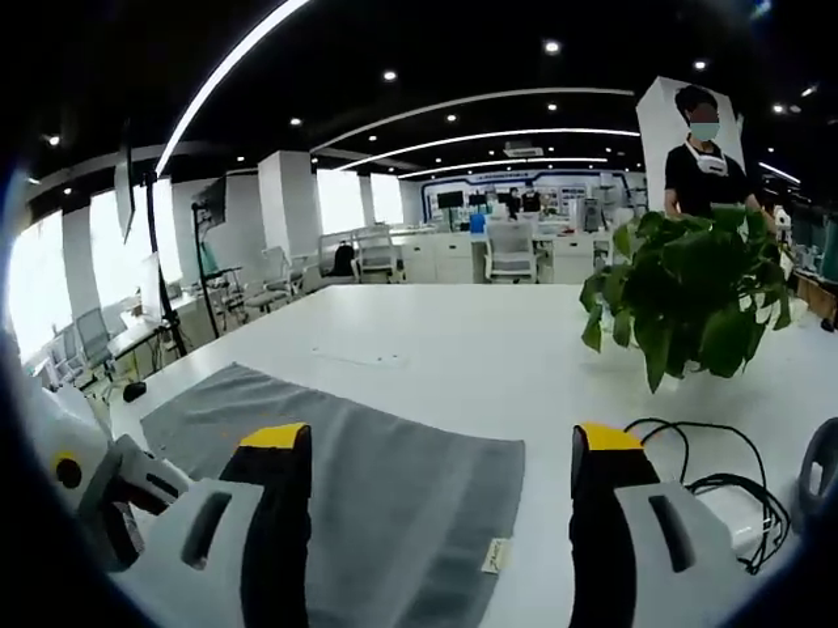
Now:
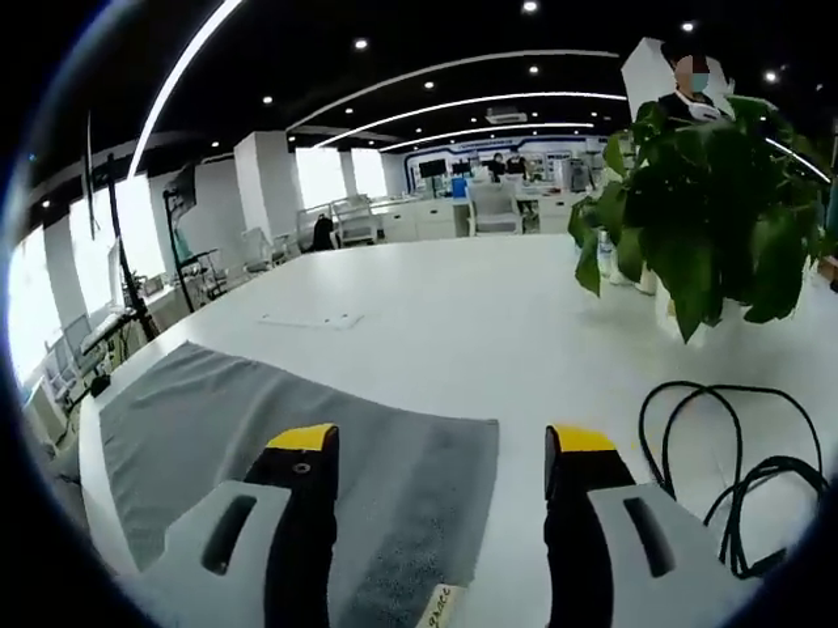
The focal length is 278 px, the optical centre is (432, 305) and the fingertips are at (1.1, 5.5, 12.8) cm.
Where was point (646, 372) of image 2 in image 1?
[631, 411]
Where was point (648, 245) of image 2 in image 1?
[636, 324]
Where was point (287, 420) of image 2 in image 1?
[365, 442]
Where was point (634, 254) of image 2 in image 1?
[625, 329]
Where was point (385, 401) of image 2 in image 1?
[443, 427]
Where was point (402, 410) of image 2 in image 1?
[457, 433]
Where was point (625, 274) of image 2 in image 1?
[617, 341]
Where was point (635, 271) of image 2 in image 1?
[625, 340]
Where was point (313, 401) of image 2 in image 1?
[384, 427]
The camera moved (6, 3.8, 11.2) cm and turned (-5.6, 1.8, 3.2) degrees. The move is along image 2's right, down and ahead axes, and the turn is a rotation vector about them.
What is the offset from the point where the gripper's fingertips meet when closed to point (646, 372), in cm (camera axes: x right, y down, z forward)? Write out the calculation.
Match in image 1: (631, 411)
Lens distortion: too large to triangulate
Estimated depth: about 22.3 cm
Right of the camera: about 22.6 cm
Down from the camera: about 7.1 cm
From the fingertips = (right, down, depth) - fingertips = (22.6, 7.1, 22.3) - (1.1, 5.5, 12.8) = (21.5, 1.6, 9.5) cm
Between the fingers? no
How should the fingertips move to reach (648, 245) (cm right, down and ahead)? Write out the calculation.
Match in image 1: (636, 324)
Lens distortion: too large to triangulate
Estimated depth: about 20.4 cm
Right of the camera: about 20.9 cm
Down from the camera: about -5.9 cm
From the fingertips = (right, down, depth) - fingertips = (20.9, -5.9, 20.4) - (1.1, 5.5, 12.8) = (19.8, -11.4, 7.6) cm
Between the fingers? no
